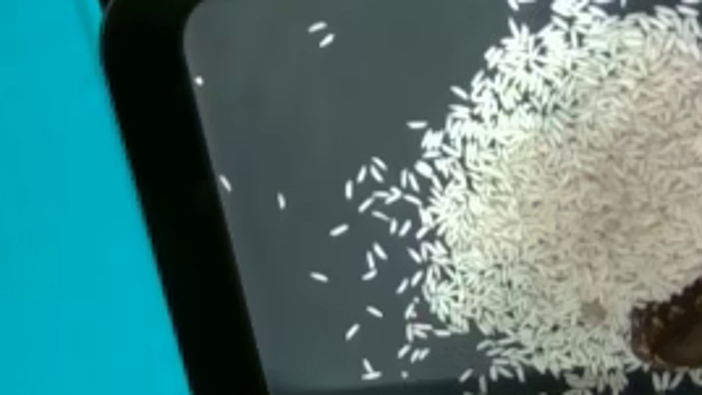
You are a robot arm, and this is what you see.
Operator: How far into the scene is point x=598, y=139, counting from the camera? Measure in centimeters. No need to be exact. Spell it out.
Robot: Twenty-seven centimetres.
Operator: What distance separates point x=378, y=14 from the camera? Measure in centimeters. No need to be exact. Spell it out.
Robot: Twenty-eight centimetres.
Operator: Find the distance between point x=629, y=294 and the camera. Measure in centimeters. No need to be exact. Spell it out.
Robot: Twenty-eight centimetres.
Operator: In this picture, how far from the camera is point x=132, y=341? Measure in centimeters. No need to be exact. Spell it out.
Robot: Thirty-three centimetres.
